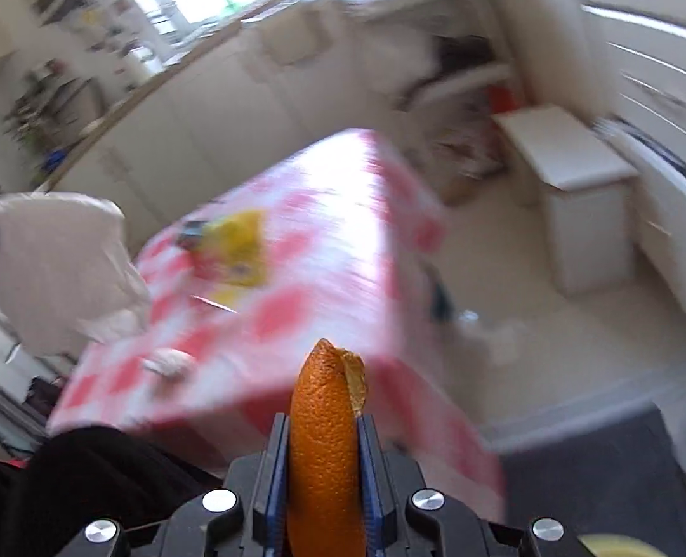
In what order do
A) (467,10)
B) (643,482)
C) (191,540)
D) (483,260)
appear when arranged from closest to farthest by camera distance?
(191,540)
(643,482)
(483,260)
(467,10)

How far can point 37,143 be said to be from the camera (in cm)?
159.9

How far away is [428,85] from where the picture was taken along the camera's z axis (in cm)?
96.2

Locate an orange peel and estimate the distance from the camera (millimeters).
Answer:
(324,478), 91 millimeters

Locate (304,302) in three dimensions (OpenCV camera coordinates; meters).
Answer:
(-0.032, 0.021, 0.330)

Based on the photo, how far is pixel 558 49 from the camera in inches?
26.38

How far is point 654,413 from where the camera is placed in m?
0.445

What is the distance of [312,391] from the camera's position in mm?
110

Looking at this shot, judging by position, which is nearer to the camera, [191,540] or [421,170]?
[191,540]

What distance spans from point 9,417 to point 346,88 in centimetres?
134.5

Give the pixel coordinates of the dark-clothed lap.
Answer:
[26, 497]

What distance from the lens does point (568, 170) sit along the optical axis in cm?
58.0

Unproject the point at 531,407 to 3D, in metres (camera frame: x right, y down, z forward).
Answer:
(0.319, 0.205, 0.574)

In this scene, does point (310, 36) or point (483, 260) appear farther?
point (310, 36)

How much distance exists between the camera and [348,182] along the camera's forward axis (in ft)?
1.573

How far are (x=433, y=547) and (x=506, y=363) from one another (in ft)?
2.197

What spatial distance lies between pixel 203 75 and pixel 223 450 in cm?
130.3

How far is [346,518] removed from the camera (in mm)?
89

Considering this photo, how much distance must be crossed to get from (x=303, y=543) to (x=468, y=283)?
0.826m
